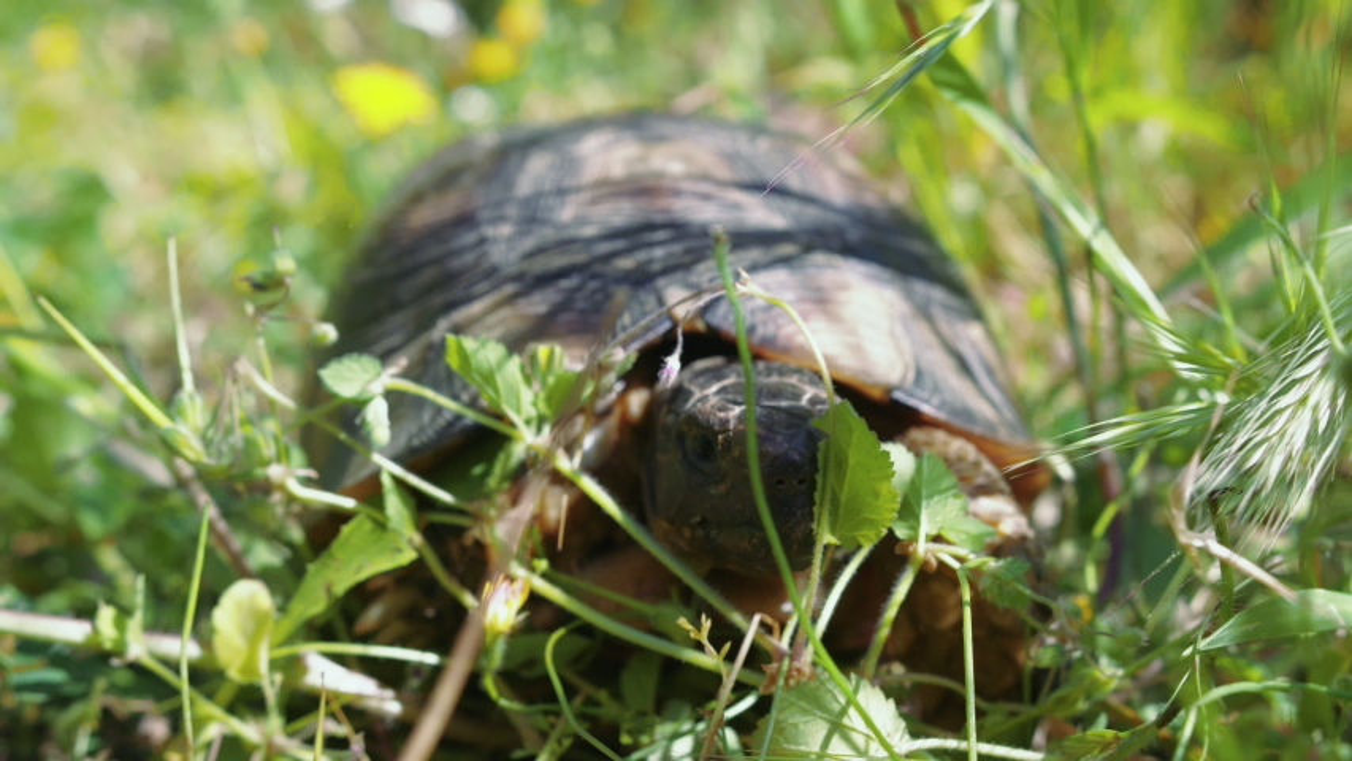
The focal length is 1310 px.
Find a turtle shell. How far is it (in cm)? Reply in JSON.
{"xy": [655, 252], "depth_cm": 26.3}
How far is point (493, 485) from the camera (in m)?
0.215
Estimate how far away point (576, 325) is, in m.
0.251
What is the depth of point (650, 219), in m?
0.277
